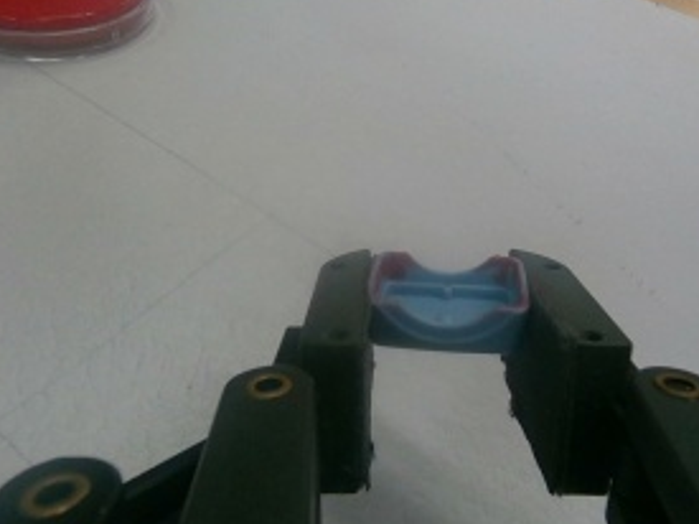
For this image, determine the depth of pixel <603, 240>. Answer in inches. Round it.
about 7 inches
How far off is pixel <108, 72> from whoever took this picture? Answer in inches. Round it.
about 9 inches
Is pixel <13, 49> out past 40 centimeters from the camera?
no
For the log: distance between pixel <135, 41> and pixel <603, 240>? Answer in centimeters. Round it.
about 21 centimeters
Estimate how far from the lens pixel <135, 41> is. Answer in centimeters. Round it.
about 24 centimeters
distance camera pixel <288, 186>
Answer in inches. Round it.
about 8 inches
